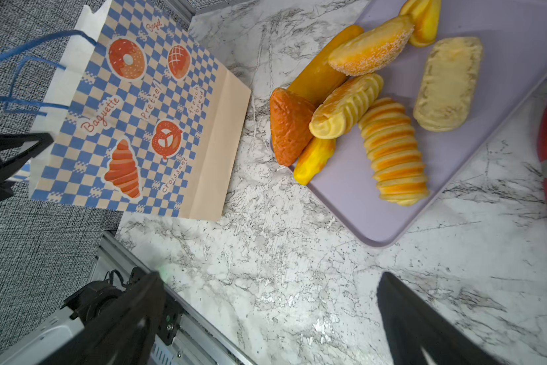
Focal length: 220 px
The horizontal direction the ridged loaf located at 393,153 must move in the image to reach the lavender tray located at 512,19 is right.
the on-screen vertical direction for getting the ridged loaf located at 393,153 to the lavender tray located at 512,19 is up
